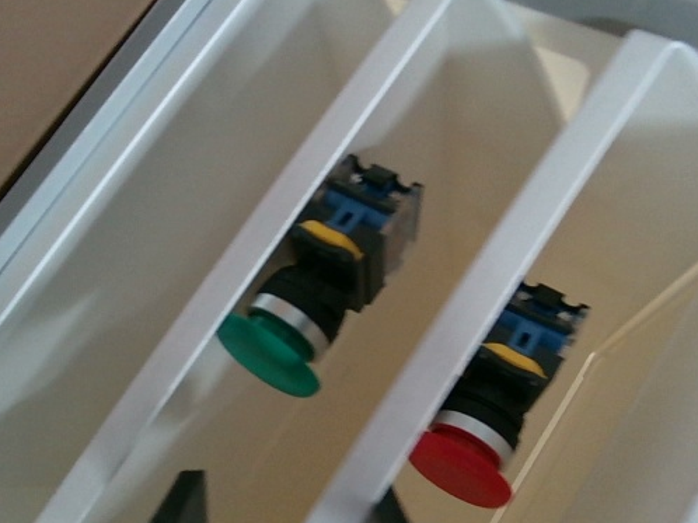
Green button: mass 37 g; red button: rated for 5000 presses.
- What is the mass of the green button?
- The green button has a mass of 37 g.
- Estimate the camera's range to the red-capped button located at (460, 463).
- Approx. 6.8 inches.
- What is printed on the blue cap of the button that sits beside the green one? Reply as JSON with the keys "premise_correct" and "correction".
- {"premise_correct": false, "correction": "The cap of the other button is red, not blue, and no printing is visible on it."}
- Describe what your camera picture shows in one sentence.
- Two push buttons with mushroom-shaped caps, one green and one red, sit in separate compartments of a pale divided container.
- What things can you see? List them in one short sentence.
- I can see a green push button, a red push button, and a pale container with dividers.
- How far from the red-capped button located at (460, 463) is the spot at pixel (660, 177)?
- Approx. 5.1 inches.
